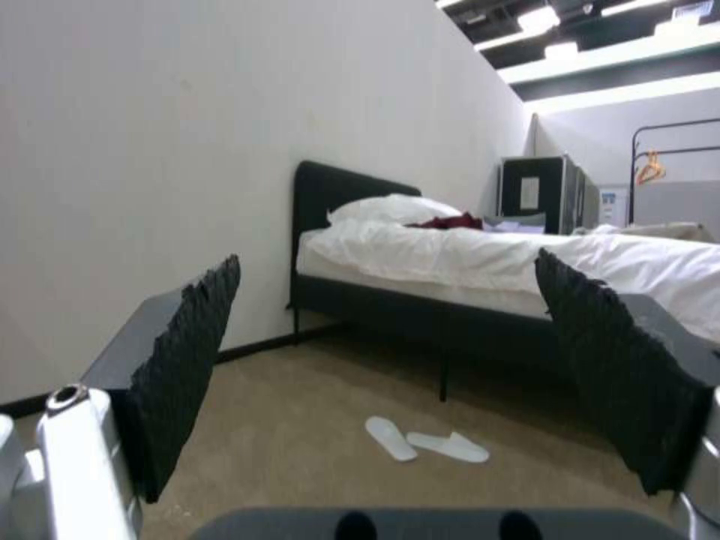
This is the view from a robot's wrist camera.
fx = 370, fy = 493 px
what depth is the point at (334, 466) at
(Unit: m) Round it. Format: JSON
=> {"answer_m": 1.2}
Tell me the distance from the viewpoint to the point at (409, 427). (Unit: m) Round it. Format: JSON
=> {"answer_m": 1.4}
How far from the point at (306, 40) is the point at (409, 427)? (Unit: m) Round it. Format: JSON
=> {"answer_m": 1.8}
